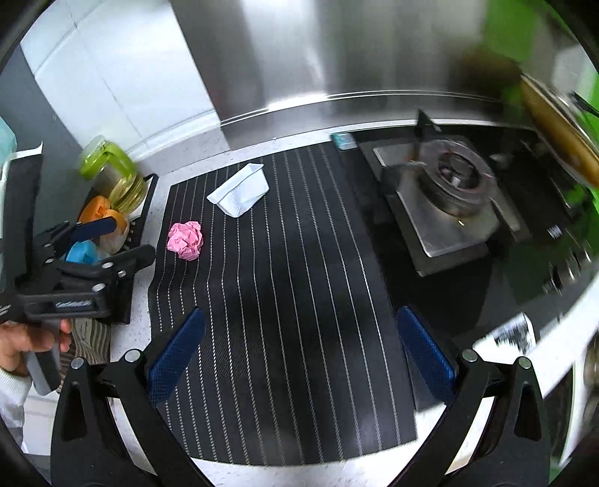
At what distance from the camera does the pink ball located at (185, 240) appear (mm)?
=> 265
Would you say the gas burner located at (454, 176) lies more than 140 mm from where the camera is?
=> Yes.
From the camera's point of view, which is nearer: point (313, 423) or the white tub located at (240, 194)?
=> point (313, 423)
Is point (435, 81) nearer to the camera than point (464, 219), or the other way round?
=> point (464, 219)
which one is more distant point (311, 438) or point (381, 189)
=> point (381, 189)
